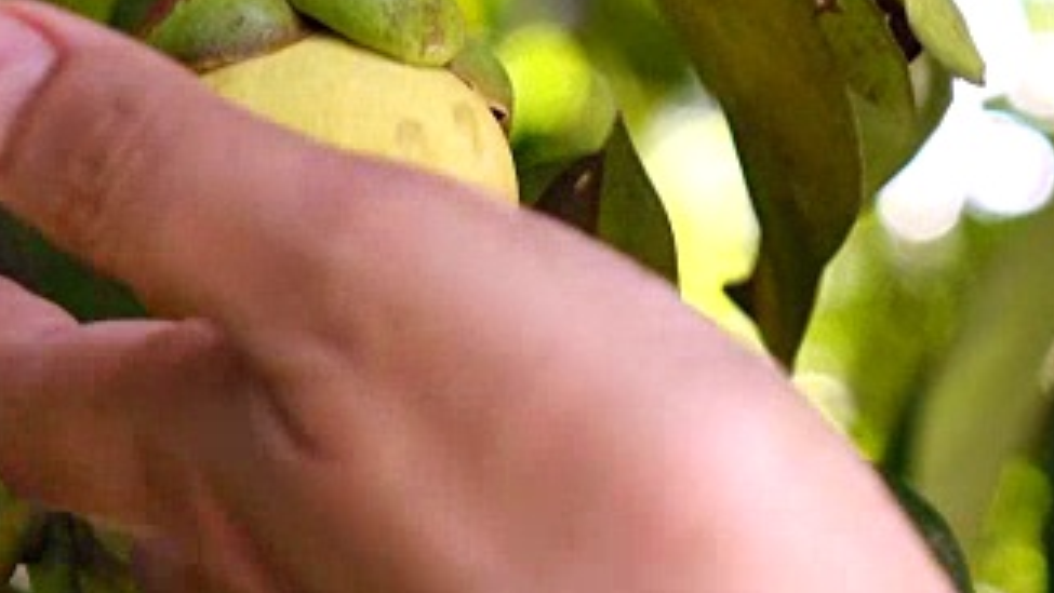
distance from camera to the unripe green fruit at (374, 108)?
~54.4cm

